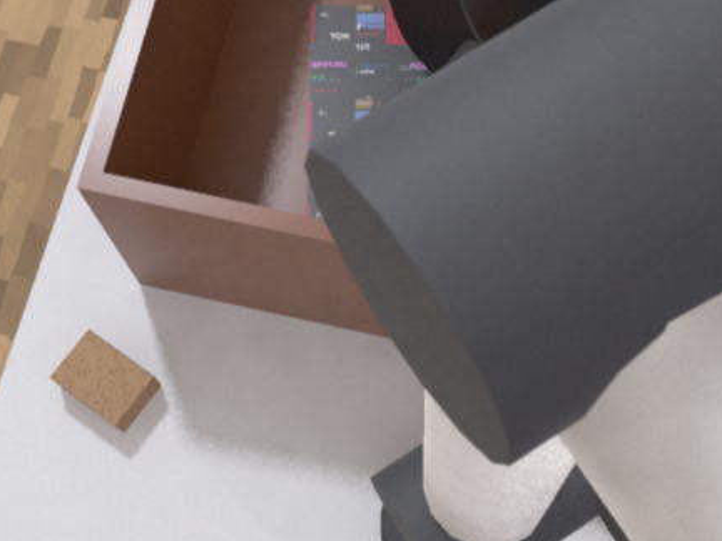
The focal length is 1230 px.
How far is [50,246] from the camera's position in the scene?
1024 millimetres

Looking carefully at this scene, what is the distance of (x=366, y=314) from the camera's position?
942mm

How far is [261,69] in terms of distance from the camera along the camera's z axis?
106.6cm

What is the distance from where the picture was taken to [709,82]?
289 millimetres

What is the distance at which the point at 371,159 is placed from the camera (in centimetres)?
29.3

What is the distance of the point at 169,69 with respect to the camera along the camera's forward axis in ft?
3.006

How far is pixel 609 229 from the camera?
283 millimetres

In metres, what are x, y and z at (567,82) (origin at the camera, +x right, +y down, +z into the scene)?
(0.049, -0.044, 0.292)

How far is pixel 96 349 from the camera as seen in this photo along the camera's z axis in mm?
961

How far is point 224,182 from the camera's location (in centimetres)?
103.6
